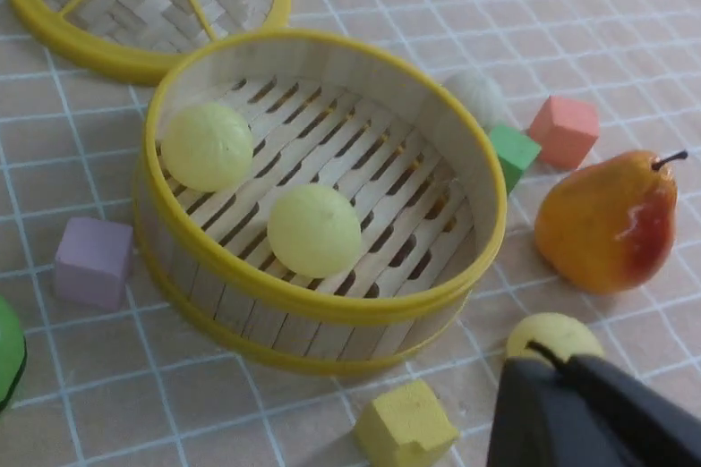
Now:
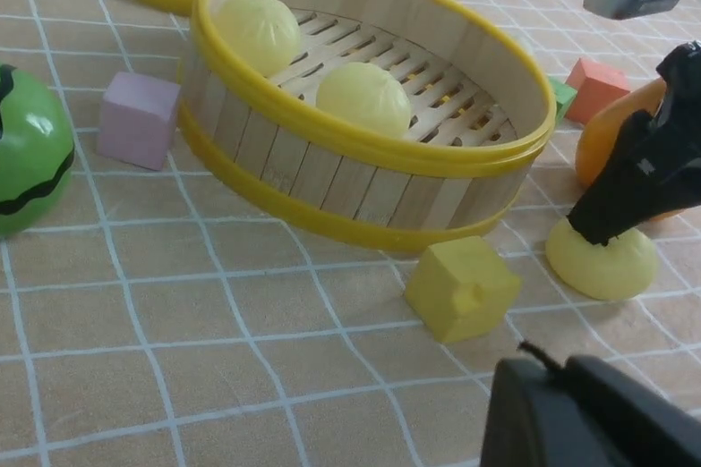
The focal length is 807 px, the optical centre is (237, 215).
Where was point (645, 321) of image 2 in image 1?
hidden
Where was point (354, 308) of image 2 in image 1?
[303, 454]
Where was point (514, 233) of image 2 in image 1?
[466, 332]
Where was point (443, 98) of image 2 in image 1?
[402, 179]
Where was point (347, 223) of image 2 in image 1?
[298, 359]
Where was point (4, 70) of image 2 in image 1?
out of view
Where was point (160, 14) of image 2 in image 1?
[119, 88]
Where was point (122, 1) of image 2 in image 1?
[79, 77]
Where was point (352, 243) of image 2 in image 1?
[304, 372]
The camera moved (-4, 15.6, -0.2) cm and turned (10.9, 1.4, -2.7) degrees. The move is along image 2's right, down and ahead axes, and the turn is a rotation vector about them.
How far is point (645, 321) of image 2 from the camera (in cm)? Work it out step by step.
In image 1: hidden, so can't triangulate
Estimated depth ≈ 44.3 cm
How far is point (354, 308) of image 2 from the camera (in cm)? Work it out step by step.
In image 1: (303, 454)
Lens distortion: small
With the camera's turn undone = (303, 454) rotated by (-10.9, -1.4, 2.7) degrees = (272, 635)
Parallax in y = 635 - 308 = 327 px
Pixels from centre = 635 - 215 = 420 px
Depth = (focal length × move down - pixels from centre × move ahead) / parallax = (807 × 15.6 - 420 × (-0.2)) / 327 = (12589.2 - (-84)) / 327 = 12673.2 / 327 = 38.8 cm
